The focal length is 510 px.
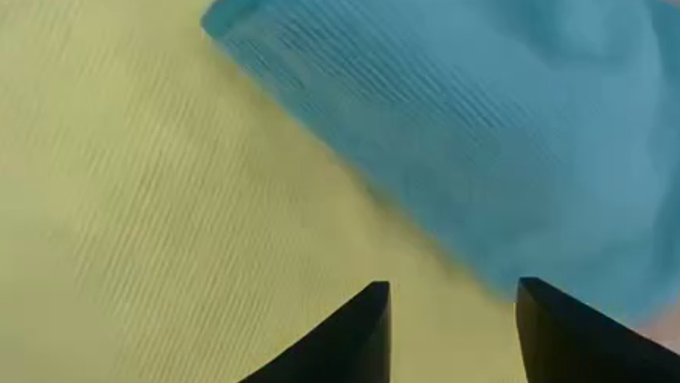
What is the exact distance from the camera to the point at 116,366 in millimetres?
165

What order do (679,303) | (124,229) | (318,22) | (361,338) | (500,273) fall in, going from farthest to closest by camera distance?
(679,303) > (500,273) > (124,229) > (318,22) > (361,338)

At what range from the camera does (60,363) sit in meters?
0.160

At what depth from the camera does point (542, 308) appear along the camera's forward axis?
3.31 inches

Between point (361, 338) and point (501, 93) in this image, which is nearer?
point (361, 338)

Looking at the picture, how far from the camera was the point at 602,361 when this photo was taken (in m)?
0.063

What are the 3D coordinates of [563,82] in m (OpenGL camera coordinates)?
(0.072, 0.035, -0.158)

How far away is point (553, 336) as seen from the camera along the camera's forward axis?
0.079 meters

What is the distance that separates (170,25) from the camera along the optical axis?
0.527 feet

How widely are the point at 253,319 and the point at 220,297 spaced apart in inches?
0.54

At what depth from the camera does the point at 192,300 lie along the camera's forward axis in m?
0.170

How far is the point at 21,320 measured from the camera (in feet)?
0.511

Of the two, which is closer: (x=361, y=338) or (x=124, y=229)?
(x=361, y=338)

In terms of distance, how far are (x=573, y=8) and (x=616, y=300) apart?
4.40 inches

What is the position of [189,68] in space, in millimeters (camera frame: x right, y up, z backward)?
(-45, 37, -163)

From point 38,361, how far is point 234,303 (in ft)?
0.186

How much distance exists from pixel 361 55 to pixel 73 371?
0.417ft

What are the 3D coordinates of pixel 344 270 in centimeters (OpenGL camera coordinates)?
(0.2, -2.9, -18.6)

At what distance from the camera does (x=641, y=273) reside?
18.6 cm

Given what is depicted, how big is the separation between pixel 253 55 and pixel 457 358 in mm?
142

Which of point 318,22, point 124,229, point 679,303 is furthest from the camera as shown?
point 679,303

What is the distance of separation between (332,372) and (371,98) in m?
0.096

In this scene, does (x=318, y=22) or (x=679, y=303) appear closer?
(x=318, y=22)
